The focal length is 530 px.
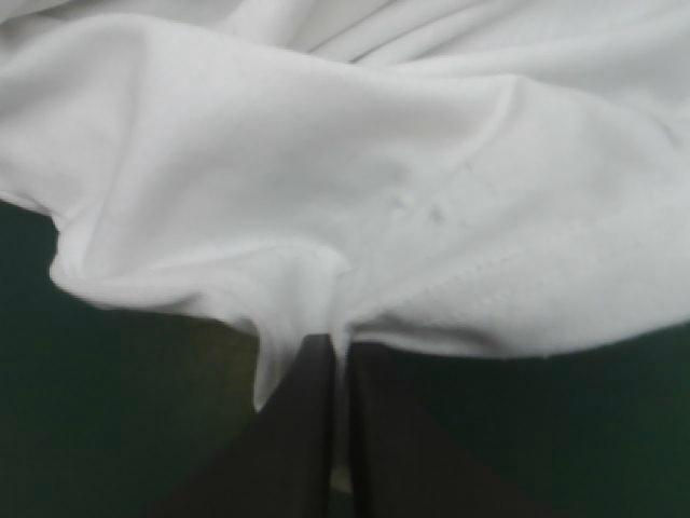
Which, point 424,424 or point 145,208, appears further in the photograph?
point 145,208

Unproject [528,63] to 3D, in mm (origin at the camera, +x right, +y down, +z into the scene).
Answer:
(44, -40, 126)

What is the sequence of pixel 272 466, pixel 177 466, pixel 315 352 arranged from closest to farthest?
pixel 272 466 < pixel 315 352 < pixel 177 466

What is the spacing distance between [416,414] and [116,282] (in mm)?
86

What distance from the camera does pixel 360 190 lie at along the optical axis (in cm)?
13.3

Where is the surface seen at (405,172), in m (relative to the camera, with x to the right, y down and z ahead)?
(0.016, -0.015, 0.132)

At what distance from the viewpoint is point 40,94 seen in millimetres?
134

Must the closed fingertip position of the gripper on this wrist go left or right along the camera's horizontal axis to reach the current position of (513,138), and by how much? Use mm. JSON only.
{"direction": "right", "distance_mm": 40}

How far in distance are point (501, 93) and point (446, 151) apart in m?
0.018

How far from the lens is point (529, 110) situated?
12.7cm

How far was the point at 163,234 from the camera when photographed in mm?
134

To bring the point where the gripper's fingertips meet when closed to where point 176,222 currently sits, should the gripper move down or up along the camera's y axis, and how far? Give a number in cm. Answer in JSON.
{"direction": "up", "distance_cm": 3.4}

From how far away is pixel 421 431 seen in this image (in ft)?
0.258

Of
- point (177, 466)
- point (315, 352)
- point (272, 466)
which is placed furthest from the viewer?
point (177, 466)

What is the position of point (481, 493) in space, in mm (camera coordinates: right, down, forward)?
(16, 30, 62)

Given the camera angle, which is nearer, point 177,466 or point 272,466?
point 272,466

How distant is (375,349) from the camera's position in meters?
0.107

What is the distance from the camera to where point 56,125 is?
0.138 metres

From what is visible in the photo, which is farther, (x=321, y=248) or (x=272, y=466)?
(x=321, y=248)

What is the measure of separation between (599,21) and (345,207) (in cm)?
7.3

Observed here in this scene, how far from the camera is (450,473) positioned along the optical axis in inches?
2.65

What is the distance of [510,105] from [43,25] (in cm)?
11.7

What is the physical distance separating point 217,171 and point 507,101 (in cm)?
7.1

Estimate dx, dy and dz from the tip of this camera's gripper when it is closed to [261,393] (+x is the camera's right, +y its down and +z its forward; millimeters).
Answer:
(-21, 9, 14)

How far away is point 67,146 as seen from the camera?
0.139m

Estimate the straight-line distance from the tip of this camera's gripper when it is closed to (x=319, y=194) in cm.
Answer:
4.4
